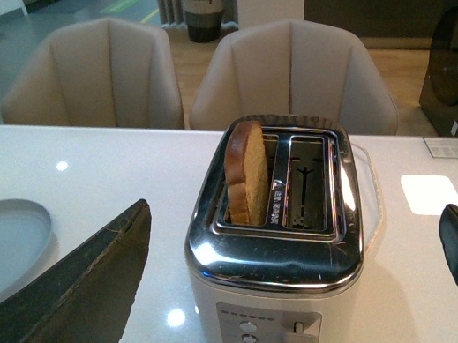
The toaster at 278,245 sits 19.7cm from the gripper's fingertips.
Relative to the gripper, the bread at 247,174 is on the left.
In the gripper's forward direction, the gap from the tips to the bread at 247,174 measures 19.0cm.
